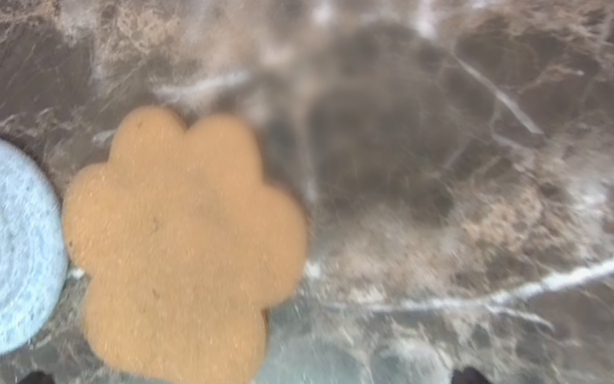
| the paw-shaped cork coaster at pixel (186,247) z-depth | 212 millimetres |
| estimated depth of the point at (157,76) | 206 millimetres |
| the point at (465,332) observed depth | 213 millimetres |
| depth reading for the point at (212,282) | 213 millimetres |
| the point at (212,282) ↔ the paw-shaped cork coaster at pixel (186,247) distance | 19 millimetres |
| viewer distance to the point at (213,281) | 213 millimetres |
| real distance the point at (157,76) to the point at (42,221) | 88 millimetres |
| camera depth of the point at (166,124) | 202 millimetres |
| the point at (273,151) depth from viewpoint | 208 millimetres |
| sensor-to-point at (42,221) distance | 215 millimetres |
